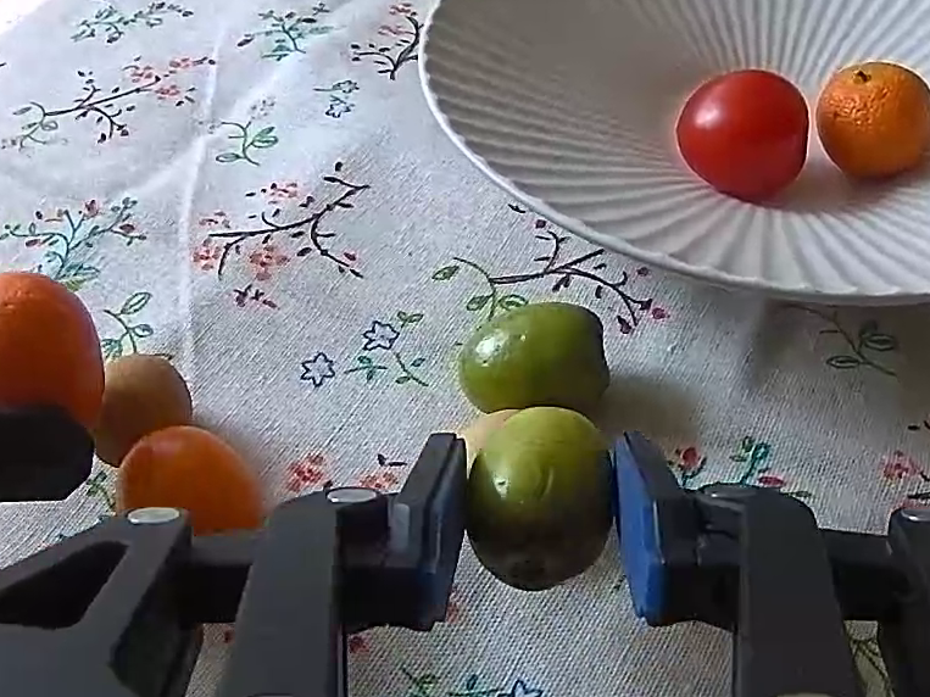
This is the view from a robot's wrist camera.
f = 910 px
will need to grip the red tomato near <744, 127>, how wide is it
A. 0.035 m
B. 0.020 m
A
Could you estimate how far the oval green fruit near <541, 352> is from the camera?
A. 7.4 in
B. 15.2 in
A
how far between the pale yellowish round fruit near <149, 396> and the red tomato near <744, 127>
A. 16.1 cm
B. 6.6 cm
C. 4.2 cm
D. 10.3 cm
A
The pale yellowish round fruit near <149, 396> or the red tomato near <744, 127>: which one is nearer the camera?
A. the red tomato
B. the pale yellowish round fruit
B
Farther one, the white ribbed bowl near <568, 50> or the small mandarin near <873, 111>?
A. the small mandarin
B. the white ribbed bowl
B
